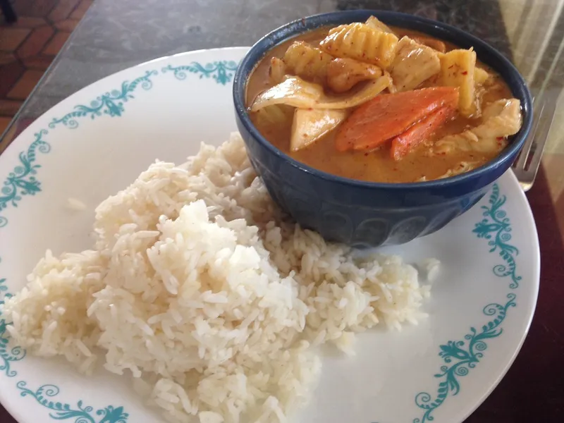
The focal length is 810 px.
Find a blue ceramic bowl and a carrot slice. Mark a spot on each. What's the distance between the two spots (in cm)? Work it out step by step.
Blue ceramic bowl: pixel (369, 199), depth ≈ 30.4 cm
Carrot slice: pixel (391, 116), depth ≈ 31.7 cm
Difference across the image ≈ 3.4 cm
Depth difference = 31.7 − 30.4 = 1.3 cm
Straight-line distance = √(difference across the image² + depth difference²) = √(3.4² + 1.3²) = 3.6 cm
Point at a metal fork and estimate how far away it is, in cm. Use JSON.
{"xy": [536, 139], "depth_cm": 44.2}
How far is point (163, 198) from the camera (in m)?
0.348
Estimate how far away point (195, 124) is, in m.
0.416
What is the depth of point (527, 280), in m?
0.342
